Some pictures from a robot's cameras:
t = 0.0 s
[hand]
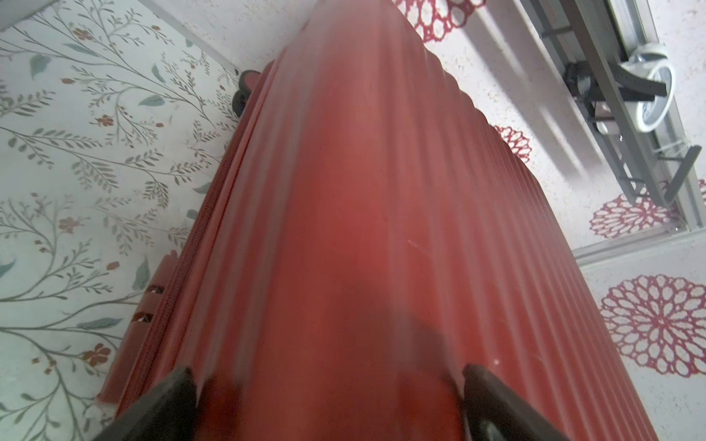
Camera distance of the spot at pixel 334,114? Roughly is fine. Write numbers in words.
thirteen centimetres

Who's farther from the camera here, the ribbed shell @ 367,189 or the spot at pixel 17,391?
the spot at pixel 17,391

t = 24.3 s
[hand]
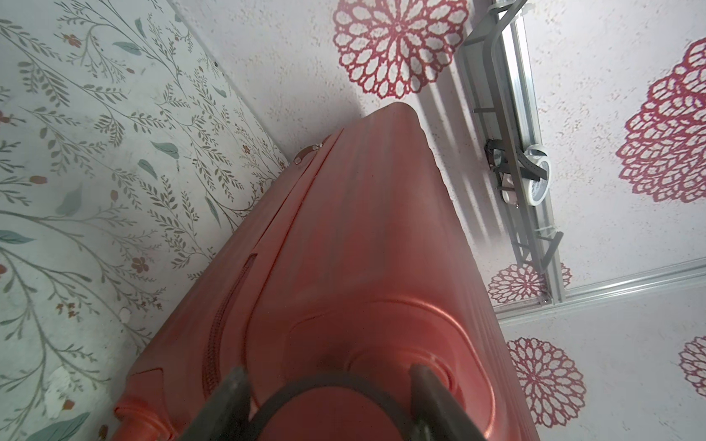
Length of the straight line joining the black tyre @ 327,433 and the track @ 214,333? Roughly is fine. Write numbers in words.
twelve centimetres

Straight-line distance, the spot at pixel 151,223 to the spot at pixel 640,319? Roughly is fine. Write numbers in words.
one hundred six centimetres

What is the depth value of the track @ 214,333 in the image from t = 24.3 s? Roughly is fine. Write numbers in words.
seventeen centimetres

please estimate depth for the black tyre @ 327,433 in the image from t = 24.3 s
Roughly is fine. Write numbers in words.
eight centimetres

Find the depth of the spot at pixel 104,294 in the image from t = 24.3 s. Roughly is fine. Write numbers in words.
twenty-one centimetres

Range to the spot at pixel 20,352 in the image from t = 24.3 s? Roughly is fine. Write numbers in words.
sixteen centimetres

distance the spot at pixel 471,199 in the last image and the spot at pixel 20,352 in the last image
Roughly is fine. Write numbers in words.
sixty-eight centimetres

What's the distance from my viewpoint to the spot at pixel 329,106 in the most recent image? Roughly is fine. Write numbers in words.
fifty-two centimetres

